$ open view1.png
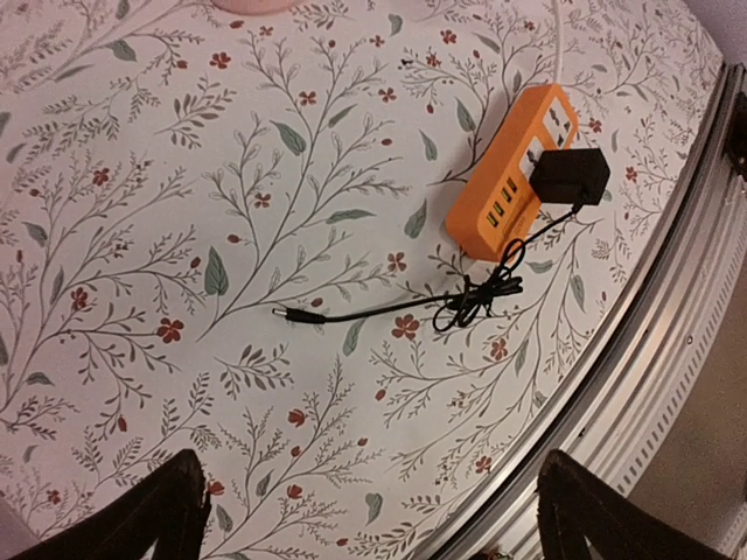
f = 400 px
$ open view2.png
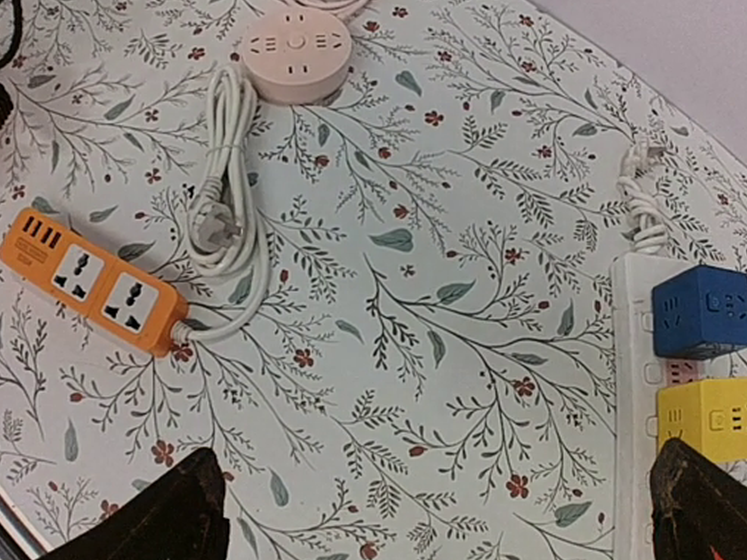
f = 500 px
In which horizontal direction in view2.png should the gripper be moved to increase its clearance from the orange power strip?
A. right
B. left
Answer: A. right
